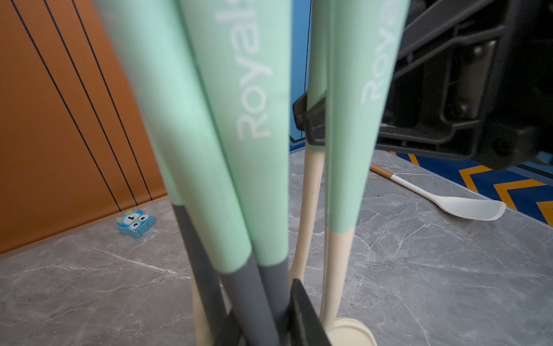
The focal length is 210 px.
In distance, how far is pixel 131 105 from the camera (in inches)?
17.40

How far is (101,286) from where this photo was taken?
34.6 centimetres

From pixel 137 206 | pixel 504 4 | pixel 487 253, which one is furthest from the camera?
pixel 137 206

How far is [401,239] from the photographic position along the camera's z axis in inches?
16.91

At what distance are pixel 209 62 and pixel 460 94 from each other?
104mm

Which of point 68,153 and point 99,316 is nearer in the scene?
point 99,316

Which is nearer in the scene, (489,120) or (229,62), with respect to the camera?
(229,62)

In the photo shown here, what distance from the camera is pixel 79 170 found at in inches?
17.17

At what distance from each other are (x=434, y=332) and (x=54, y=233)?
29.29 inches

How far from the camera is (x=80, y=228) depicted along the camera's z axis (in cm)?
44.5

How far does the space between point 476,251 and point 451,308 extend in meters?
0.15

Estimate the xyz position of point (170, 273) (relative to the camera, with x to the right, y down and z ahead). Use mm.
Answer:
(-187, 167, 365)

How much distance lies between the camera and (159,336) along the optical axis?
11.45 inches

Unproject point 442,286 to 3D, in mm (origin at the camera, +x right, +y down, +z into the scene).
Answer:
(279, 179, 353)

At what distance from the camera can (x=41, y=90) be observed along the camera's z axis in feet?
1.17

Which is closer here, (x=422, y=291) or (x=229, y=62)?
(x=229, y=62)

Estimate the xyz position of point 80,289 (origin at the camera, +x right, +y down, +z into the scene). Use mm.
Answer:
(-326, 182, 340)

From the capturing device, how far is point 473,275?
37.1cm

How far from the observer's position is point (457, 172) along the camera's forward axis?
64.2cm

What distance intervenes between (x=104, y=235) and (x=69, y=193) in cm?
12.0

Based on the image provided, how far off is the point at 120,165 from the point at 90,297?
0.854 feet

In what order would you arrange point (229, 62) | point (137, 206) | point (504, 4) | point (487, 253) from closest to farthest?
1. point (229, 62)
2. point (504, 4)
3. point (487, 253)
4. point (137, 206)

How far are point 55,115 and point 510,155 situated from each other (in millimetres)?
594
